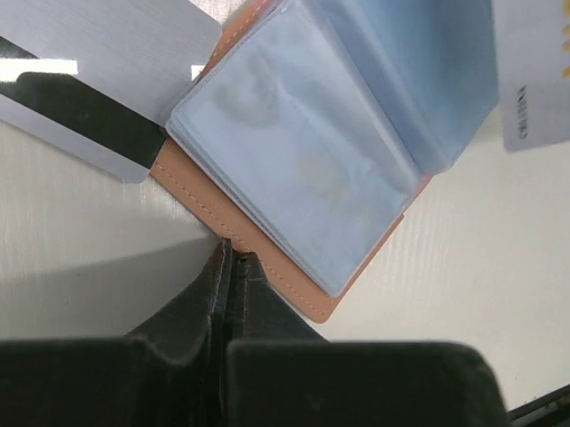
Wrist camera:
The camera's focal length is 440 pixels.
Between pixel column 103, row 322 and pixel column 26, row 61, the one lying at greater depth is pixel column 103, row 322.
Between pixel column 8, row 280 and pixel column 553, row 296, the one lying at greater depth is pixel column 553, row 296.
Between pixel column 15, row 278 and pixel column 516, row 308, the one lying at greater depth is pixel column 516, row 308.
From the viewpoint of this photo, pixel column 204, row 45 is 13 cm away.
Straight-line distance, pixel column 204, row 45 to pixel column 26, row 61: 5 cm.
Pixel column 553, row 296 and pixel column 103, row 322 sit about 26 cm from each other.
